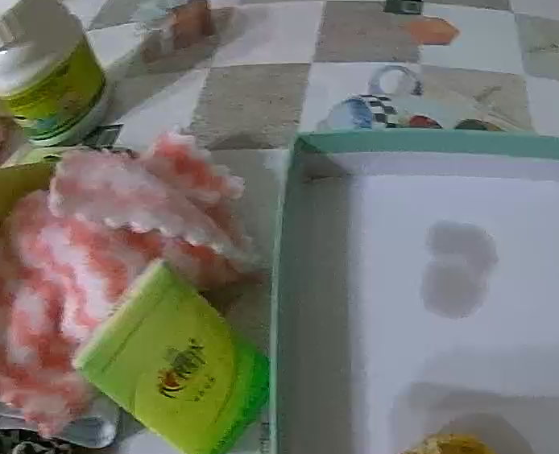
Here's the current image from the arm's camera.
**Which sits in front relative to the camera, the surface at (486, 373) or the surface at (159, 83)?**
The closer one is the surface at (486, 373).

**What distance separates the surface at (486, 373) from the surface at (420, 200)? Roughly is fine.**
About 82 millimeters apart.

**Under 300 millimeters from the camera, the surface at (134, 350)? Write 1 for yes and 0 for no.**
1

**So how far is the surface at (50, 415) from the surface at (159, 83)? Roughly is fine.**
Looks like 203 millimeters.

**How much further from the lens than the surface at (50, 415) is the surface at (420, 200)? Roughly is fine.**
61 millimeters.

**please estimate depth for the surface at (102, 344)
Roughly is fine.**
Maybe 148 millimeters.

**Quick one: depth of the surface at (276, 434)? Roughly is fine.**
Close to 149 millimeters.

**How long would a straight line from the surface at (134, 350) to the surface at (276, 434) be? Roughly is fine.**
Estimated: 54 millimeters.

